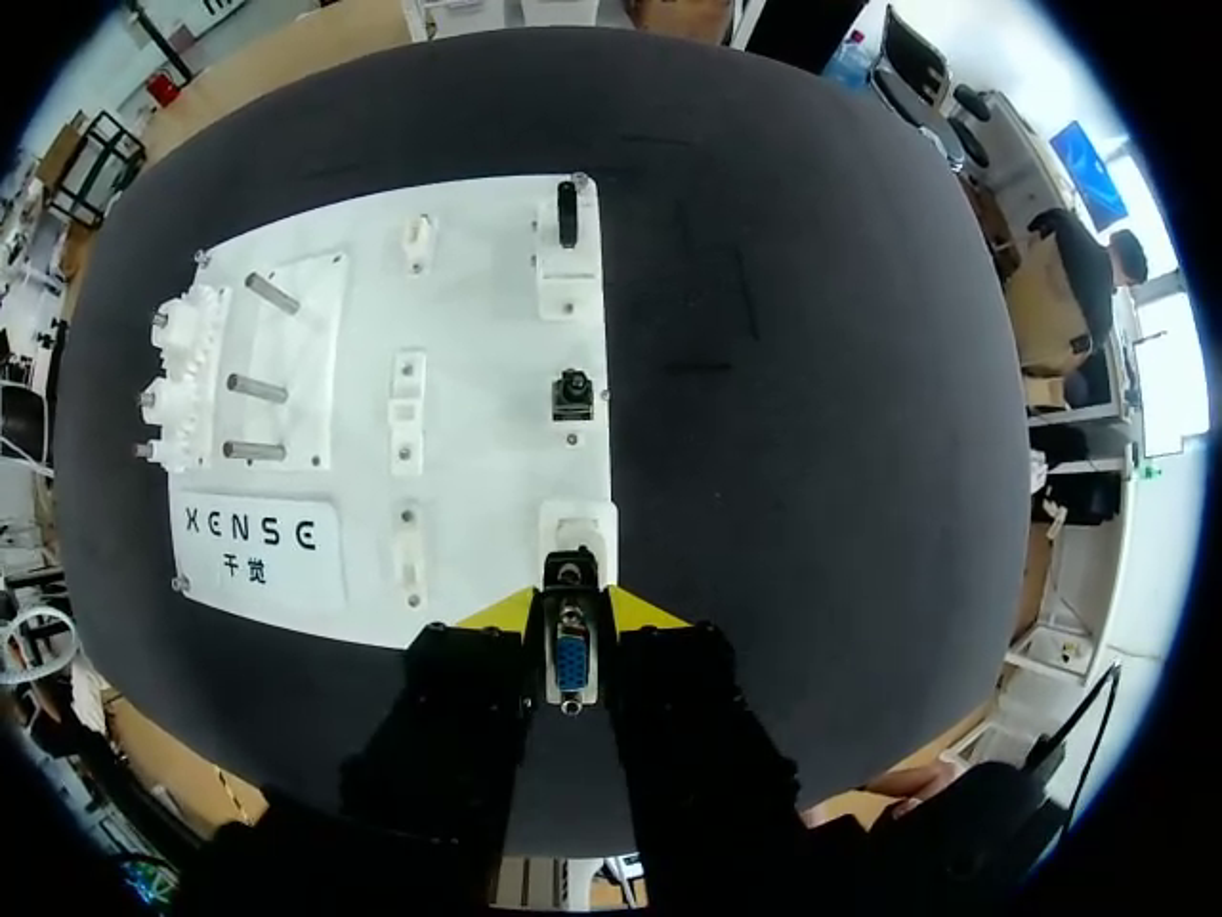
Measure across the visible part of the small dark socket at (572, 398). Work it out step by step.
Actual size ≈ 2.0 cm
Edges: (572, 369), (572, 419)
Apparent size = 419 − 369 = 50 px
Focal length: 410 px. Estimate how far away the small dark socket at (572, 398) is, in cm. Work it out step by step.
Depth = focal length × actual size / apparent size = 410 × 2.0 / 50 = 16.4 cm
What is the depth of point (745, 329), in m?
0.20
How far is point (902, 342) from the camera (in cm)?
21.2
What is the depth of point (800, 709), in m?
0.20
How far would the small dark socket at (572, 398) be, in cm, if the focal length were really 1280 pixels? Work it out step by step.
Depth = focal length × actual size / apparent size = 1280 × 2.0 / 50 = 51.2 cm
